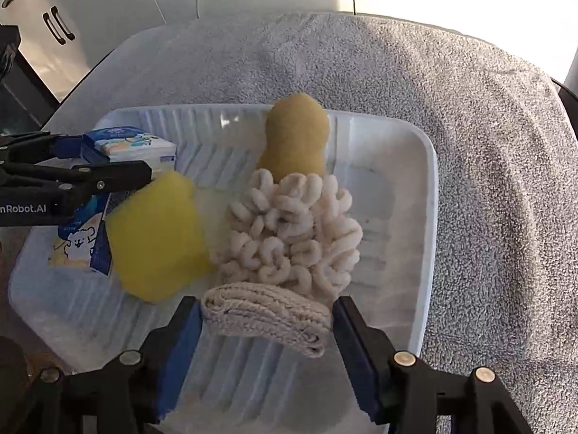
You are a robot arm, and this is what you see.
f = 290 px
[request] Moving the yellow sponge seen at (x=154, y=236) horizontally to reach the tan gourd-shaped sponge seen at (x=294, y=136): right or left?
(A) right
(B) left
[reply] (A)
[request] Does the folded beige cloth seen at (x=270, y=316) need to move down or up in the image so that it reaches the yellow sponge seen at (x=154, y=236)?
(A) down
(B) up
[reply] (B)
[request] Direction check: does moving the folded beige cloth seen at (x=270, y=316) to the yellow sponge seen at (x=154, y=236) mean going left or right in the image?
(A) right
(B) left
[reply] (B)
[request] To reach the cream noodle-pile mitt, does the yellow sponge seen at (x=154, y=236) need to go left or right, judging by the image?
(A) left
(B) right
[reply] (B)
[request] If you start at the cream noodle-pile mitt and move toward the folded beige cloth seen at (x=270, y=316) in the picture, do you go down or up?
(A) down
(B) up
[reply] (A)
